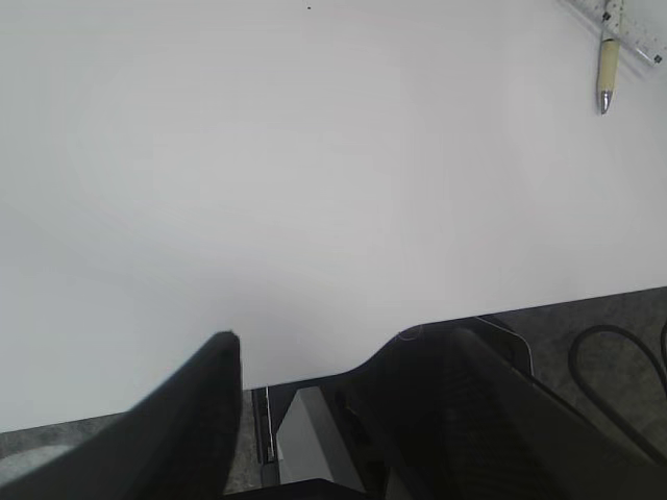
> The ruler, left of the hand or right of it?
right
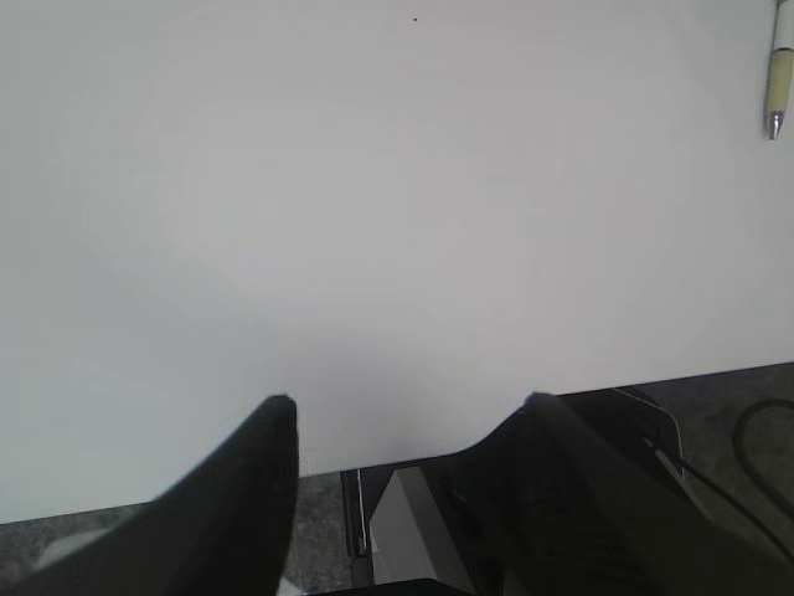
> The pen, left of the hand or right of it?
right
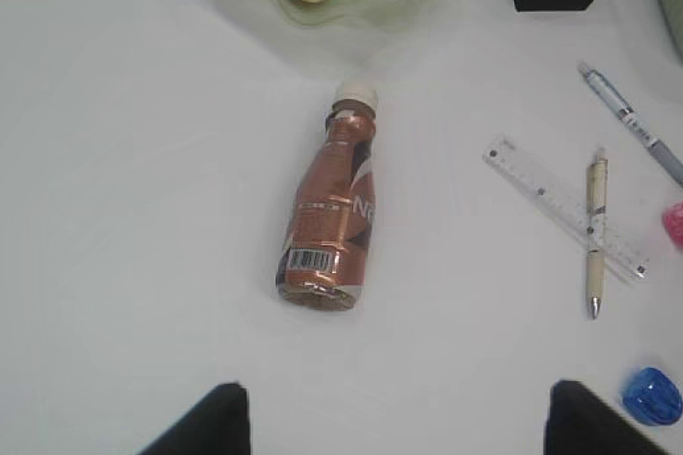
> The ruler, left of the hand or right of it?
right
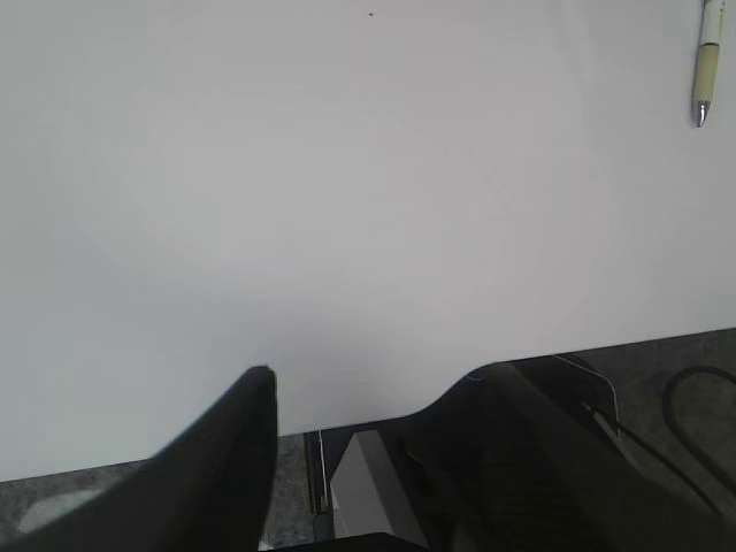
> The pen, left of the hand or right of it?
right
